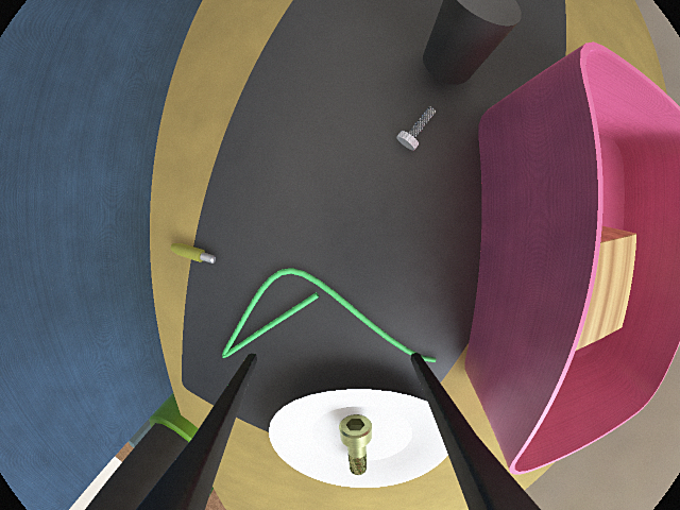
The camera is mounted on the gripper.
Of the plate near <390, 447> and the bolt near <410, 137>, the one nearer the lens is the bolt.
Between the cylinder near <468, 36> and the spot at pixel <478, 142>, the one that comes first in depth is the cylinder near <468, 36>.
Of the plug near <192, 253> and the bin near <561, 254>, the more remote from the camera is the plug.
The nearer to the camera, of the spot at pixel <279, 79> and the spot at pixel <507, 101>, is the spot at pixel <507, 101>.
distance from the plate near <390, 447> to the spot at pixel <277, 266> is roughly 7.4 in
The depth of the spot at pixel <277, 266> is 6.0 in.
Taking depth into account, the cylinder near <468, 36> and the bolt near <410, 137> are 2.4 in apart.
